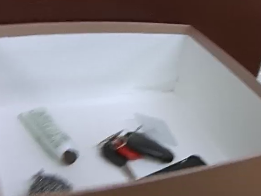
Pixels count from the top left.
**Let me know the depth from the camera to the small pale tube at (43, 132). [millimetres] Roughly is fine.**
408

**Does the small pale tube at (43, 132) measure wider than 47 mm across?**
no

